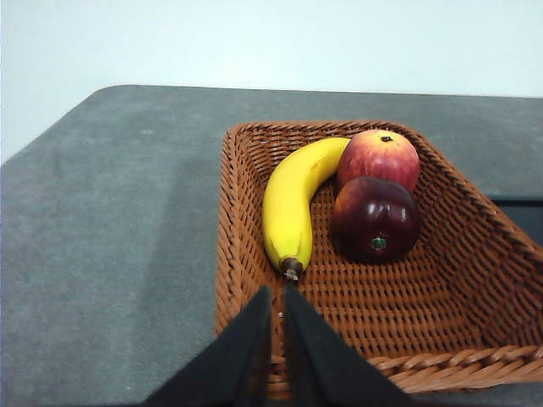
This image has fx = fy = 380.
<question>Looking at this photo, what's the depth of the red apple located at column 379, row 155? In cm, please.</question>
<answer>32.0 centimetres</answer>
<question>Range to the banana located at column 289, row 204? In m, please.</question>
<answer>0.290 metres</answer>
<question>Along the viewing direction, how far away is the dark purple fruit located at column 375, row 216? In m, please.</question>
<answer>0.273 metres</answer>
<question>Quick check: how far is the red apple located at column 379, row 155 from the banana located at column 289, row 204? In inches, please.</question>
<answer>3.6 inches</answer>
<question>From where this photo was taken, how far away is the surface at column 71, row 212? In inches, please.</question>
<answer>14.3 inches</answer>
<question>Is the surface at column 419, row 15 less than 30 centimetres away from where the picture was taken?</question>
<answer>No</answer>
